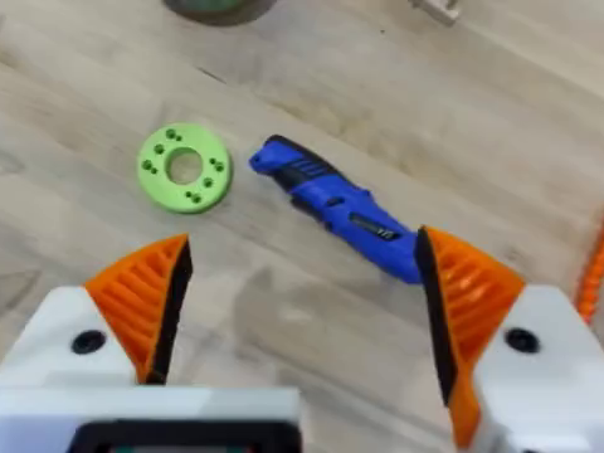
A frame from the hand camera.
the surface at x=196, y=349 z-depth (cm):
44
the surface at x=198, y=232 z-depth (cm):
46
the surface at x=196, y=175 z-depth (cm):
46
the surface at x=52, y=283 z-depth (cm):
44
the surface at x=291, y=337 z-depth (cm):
45
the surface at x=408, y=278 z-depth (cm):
43
